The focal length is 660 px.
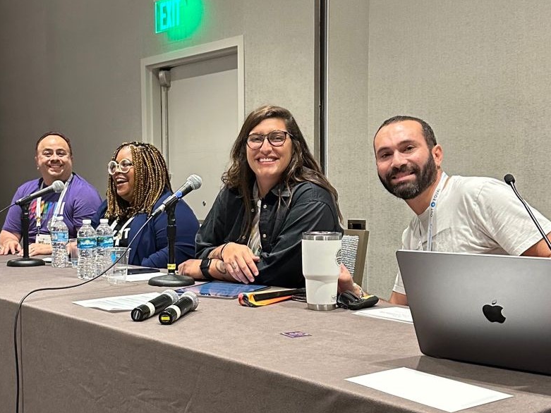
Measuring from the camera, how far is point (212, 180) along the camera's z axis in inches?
157

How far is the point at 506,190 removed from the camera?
1.79 metres

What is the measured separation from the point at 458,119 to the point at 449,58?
0.88 ft

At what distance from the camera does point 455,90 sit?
9.53 feet

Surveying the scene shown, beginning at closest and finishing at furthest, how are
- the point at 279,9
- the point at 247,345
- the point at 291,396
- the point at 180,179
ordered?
the point at 291,396, the point at 247,345, the point at 279,9, the point at 180,179

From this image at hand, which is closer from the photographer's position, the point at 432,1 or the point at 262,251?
the point at 262,251

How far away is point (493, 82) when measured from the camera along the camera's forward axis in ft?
9.12

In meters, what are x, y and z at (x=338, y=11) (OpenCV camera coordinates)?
(0.31, -0.97, 3.32)

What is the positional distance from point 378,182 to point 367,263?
1.31ft

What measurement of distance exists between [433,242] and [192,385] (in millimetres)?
999

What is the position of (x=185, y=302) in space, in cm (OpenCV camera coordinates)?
(-19, 21, 140)

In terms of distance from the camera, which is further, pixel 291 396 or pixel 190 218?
pixel 190 218

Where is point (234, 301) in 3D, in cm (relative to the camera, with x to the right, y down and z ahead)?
(-10, 23, 160)

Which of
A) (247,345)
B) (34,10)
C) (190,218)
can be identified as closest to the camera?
(247,345)

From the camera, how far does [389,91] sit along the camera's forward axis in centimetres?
317

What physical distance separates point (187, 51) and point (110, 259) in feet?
7.02

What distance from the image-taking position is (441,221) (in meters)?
1.87

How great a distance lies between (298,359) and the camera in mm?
1027

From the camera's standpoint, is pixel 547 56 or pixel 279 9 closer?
pixel 547 56

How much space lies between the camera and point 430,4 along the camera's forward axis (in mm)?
2977

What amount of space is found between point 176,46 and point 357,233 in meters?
2.15

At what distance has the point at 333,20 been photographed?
3337 mm

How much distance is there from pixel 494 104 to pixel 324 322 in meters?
1.77
